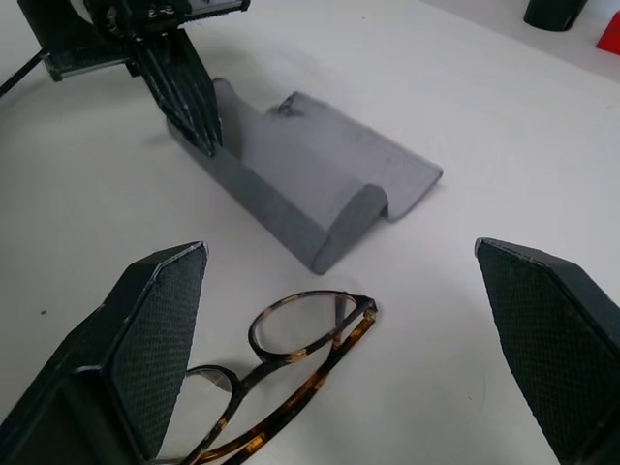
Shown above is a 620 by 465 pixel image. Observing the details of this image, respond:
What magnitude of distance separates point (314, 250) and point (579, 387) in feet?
0.46

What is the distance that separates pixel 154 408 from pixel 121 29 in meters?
0.21

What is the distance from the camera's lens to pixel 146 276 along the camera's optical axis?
0.07 metres

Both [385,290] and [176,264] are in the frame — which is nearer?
[176,264]

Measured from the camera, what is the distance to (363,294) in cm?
20.0

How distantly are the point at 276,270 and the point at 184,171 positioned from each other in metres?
0.10

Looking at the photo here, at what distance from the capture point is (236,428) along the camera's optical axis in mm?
154

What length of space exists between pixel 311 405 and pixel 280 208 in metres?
0.10

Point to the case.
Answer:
(291,185)

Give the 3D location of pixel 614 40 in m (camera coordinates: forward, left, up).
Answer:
(0.430, -0.353, 0.220)

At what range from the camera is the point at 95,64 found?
221 millimetres

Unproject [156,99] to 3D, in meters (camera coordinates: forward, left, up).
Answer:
(0.223, 0.087, 0.079)

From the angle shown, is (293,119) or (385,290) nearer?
(385,290)

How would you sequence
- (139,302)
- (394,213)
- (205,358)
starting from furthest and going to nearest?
(394,213)
(205,358)
(139,302)

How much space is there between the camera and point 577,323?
63mm

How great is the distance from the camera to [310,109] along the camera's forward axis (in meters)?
0.32

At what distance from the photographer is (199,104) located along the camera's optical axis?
23.0 cm

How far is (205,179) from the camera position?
10.03 inches
